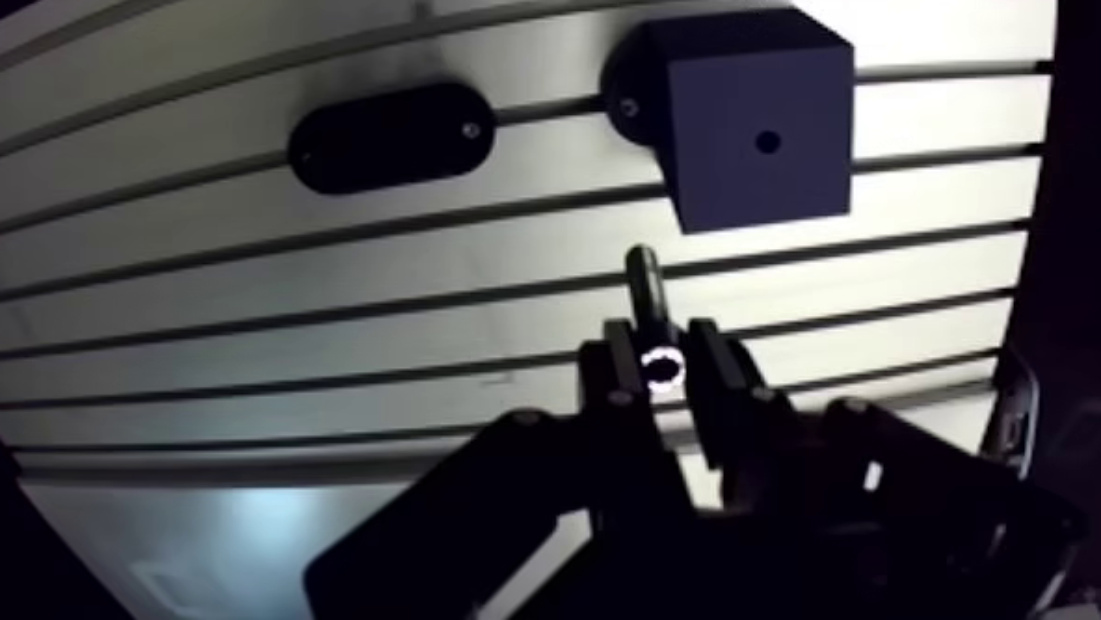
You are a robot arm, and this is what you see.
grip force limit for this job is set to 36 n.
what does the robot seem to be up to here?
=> it looks like a peg insertion job, with a metal pin that probably goes into the hole in the dark block.
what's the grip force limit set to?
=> the grip force limit is 36 n.
How much distance separates the camera from the black oval holder at pixel column 389, row 134?
=> about 32.6 cm
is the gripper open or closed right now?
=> it looks closed on a slim metal pin, with the jaws held slightly apart by it.
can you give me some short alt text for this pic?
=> a robot gripper over a pale slotted surface, with a dark box-shaped block and a black oval piece nearby.
Grasp planning: width of the black oval holder at pixel column 389, row 134?
=> about 4.6 cm
